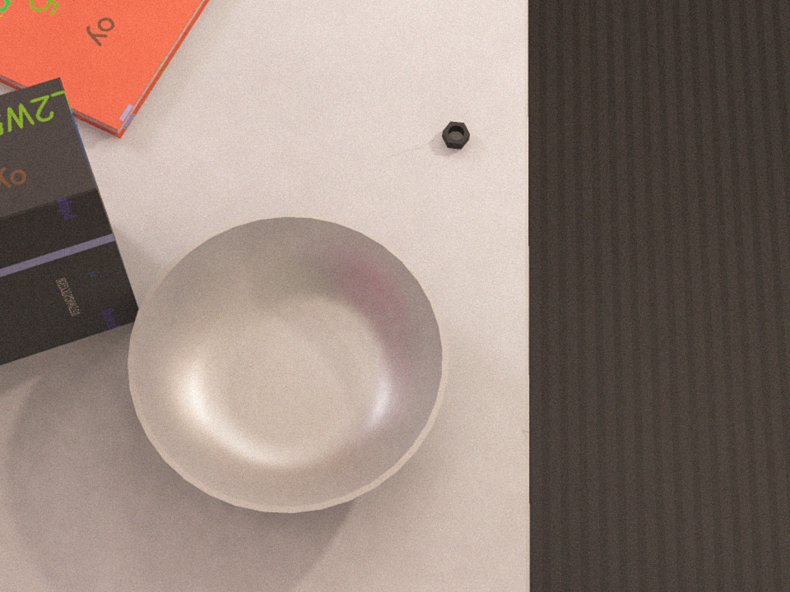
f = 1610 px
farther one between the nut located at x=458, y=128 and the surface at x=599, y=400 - The surface at x=599, y=400
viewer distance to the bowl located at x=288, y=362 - 811 mm
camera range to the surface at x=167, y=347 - 795 mm
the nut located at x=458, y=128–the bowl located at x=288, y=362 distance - 160 mm
